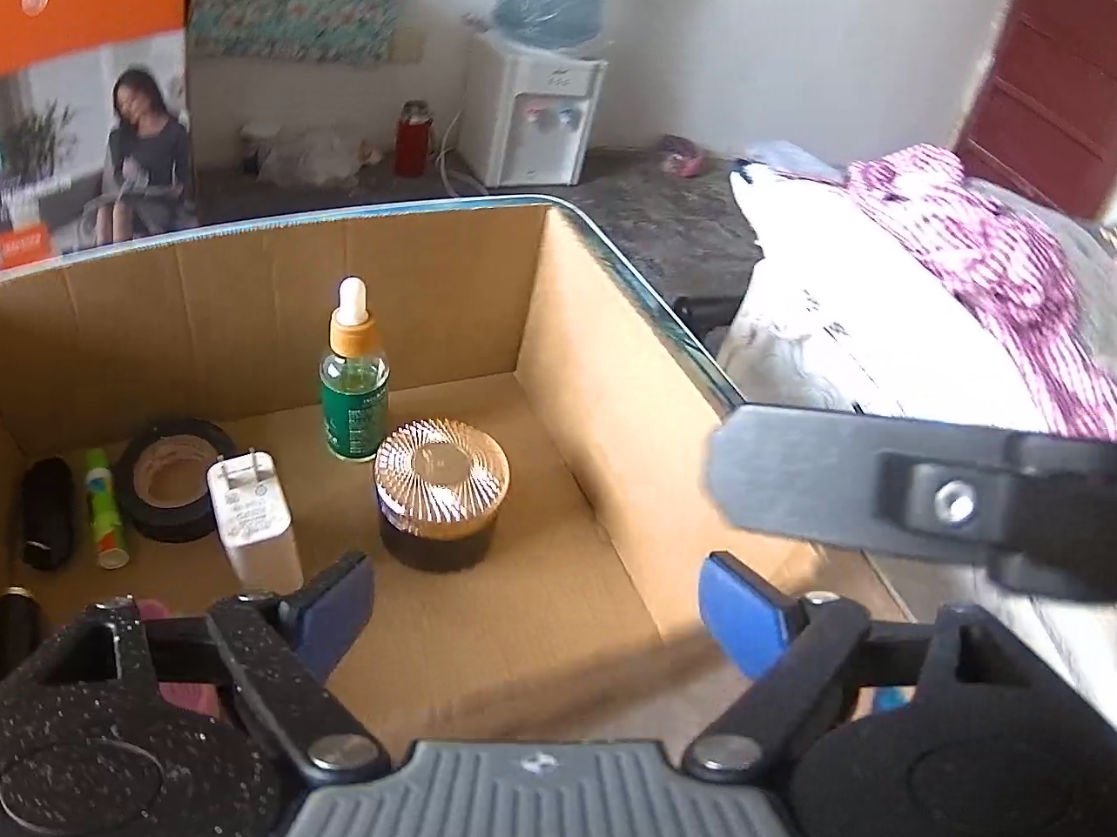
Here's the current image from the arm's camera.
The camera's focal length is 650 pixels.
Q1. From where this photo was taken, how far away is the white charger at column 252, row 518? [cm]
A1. It's 23.4 centimeters away.

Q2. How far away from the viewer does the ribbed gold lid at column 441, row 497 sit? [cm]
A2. Maybe 26.4 centimeters.

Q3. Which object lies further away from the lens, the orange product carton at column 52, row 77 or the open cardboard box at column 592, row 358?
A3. I think the orange product carton.

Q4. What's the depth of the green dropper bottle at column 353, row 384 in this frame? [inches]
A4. Looks like 11.3 inches.

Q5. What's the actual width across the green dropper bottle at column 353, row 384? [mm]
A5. My estimate is 33 millimeters.

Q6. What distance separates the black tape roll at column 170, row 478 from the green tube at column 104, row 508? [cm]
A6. approx 3.8 centimeters

